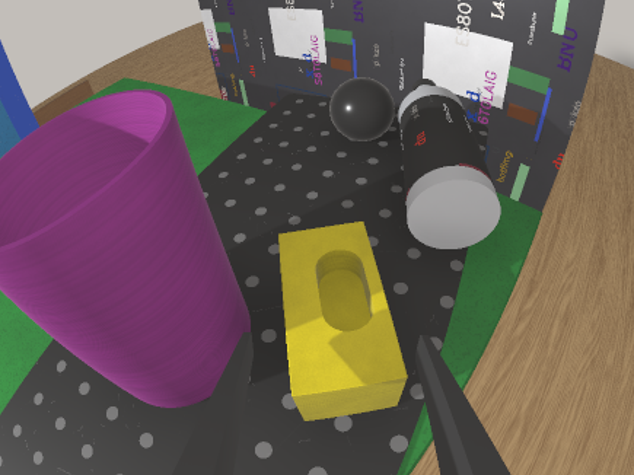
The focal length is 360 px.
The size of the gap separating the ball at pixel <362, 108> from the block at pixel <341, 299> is 14.4 cm.
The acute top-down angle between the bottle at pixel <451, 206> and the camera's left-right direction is 82°.
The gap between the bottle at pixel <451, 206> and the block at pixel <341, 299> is 3.6 cm.
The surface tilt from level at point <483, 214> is 90°.
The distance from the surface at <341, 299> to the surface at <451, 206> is 9.7 cm.
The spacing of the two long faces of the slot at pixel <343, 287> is 2.7 cm.
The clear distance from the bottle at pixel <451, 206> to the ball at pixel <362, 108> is 0.5 cm.
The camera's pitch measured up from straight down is 43°.
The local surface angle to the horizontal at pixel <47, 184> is 90°.
